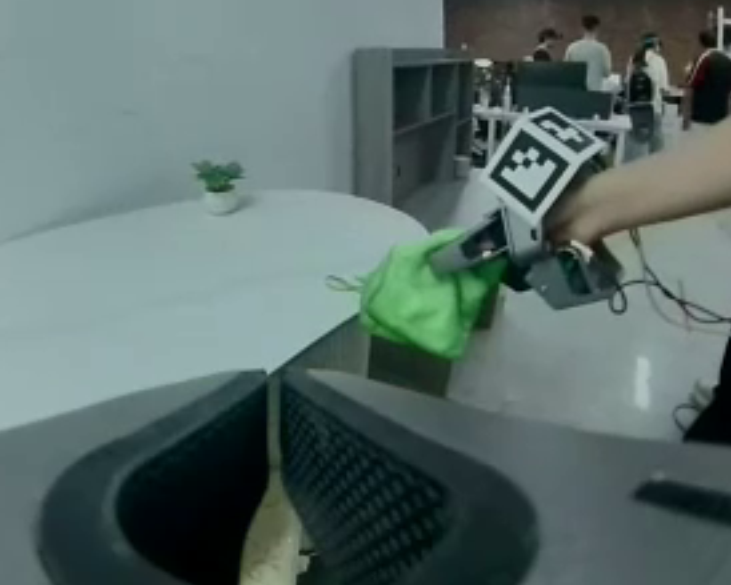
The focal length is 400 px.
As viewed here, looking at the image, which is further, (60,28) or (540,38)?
(540,38)

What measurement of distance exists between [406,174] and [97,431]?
1.626 meters

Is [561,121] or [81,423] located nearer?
[81,423]

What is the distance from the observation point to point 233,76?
30.95 inches

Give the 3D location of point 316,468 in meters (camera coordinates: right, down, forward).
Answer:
(-0.011, 0.045, 0.104)

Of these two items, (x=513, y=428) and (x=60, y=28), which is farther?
(x=60, y=28)

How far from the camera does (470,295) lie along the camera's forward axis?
0.454 meters

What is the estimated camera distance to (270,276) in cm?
50.6

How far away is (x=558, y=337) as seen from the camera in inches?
77.12

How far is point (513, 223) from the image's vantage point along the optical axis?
354 mm

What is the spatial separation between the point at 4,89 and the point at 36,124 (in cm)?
8.1

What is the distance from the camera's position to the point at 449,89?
156.7 cm

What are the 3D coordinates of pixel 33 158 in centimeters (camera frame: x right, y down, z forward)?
(-55.0, -19.4, 49.8)

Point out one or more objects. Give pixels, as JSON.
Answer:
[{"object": "pale strip", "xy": [270, 578]}]

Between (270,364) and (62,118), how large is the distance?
0.564m

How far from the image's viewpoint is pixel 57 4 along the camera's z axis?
0.412 m

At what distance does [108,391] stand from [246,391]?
0.987 feet

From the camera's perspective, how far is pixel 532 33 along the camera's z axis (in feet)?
13.814
